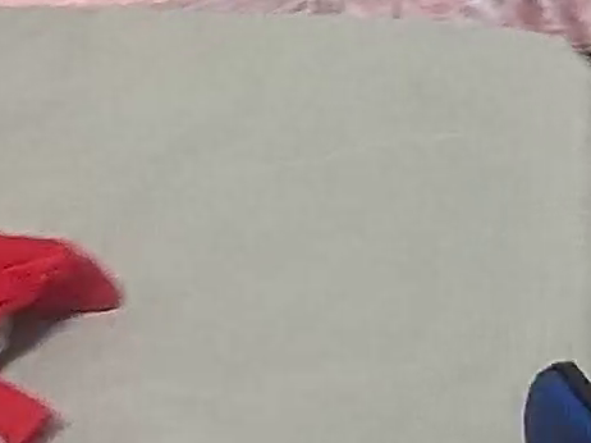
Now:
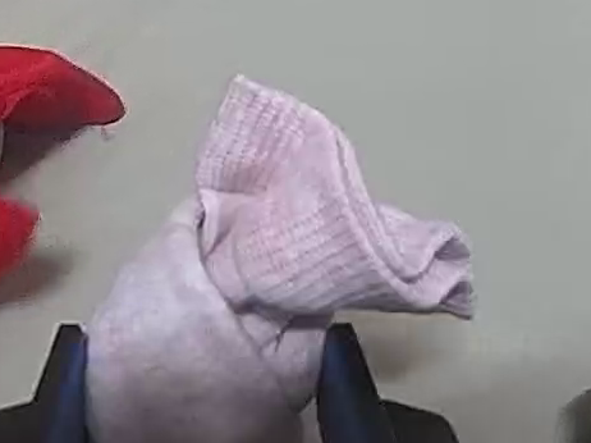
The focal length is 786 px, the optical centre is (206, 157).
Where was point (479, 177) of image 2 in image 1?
[441, 381]
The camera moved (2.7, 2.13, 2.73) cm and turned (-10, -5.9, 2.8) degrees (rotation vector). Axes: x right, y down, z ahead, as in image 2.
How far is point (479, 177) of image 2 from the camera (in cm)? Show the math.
In image 1: (441, 381)
Lens distortion: too large to triangulate
Estimated depth ≈ 21.8 cm
